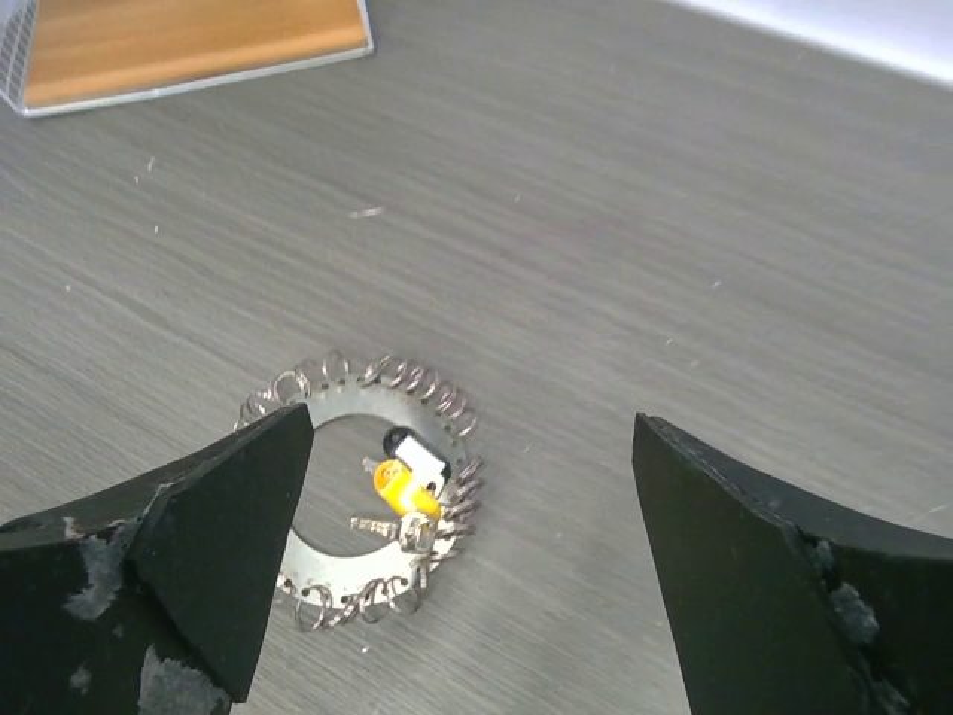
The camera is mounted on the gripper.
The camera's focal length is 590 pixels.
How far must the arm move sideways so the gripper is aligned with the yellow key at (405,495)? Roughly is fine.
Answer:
4 centimetres to the left, more or less.
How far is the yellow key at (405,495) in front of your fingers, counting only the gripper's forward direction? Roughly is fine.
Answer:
Around 7 centimetres to go.
